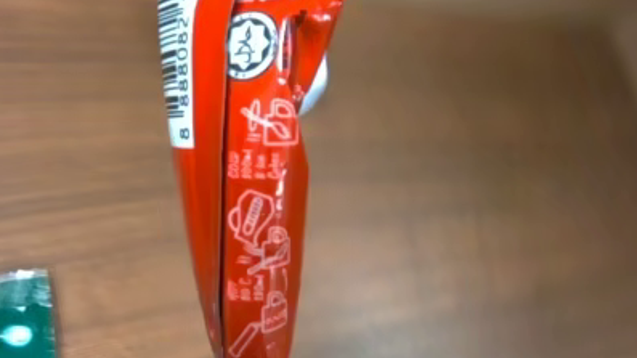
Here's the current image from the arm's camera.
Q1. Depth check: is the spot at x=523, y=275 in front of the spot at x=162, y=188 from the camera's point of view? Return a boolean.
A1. false

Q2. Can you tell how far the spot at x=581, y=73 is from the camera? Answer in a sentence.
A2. Seen from the camera, the spot at x=581, y=73 lies at a depth of 34.5 in.

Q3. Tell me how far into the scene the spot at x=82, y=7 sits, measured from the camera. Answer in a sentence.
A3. The spot at x=82, y=7 is at a depth of 18.8 in.

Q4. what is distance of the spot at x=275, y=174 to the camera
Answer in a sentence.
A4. The distance from the camera to the spot at x=275, y=174 is 2.5 in.

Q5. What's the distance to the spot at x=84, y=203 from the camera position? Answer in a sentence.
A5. From the viewpoint of this photo, the spot at x=84, y=203 is 16.3 in away.

